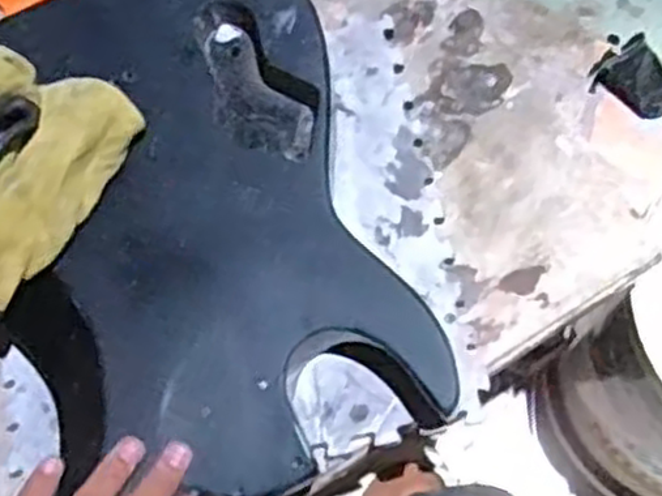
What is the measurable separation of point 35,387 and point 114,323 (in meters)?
0.081

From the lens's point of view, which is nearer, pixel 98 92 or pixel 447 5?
pixel 98 92

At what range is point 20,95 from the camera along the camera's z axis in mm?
561

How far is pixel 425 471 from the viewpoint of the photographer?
28.21 inches

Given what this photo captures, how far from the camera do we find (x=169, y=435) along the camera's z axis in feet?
1.765

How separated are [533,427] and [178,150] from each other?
534 mm

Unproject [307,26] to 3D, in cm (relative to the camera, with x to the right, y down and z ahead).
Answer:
(-1.6, -15.0, 61.8)

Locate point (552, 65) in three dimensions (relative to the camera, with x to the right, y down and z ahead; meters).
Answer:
(0.270, -0.222, 1.099)

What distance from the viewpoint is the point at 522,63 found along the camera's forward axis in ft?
3.645

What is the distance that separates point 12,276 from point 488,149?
0.326 meters

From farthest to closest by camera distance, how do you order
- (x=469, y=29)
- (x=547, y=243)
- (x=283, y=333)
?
(x=469, y=29)
(x=547, y=243)
(x=283, y=333)

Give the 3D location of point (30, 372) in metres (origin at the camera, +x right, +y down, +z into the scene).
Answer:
(-0.198, 0.082, 0.611)

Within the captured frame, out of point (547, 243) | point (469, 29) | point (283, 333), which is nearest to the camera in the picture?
point (283, 333)

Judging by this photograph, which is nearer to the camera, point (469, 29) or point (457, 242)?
point (457, 242)

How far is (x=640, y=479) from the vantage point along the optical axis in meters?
0.830

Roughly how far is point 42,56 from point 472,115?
295 mm

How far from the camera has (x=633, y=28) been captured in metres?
1.117

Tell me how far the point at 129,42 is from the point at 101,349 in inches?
8.10

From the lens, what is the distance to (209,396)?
54.6 centimetres

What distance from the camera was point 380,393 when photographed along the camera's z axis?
0.583 m

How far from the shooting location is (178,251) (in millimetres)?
580

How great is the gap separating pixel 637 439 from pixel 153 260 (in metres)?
0.466

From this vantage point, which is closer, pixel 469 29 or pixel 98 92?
pixel 98 92
